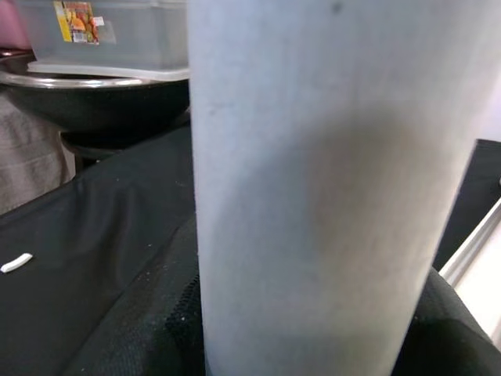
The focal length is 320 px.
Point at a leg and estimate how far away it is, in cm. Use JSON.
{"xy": [312, 179], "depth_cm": 5.1}
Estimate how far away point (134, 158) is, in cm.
37.8
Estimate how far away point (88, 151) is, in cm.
41.3
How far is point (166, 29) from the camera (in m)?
0.461
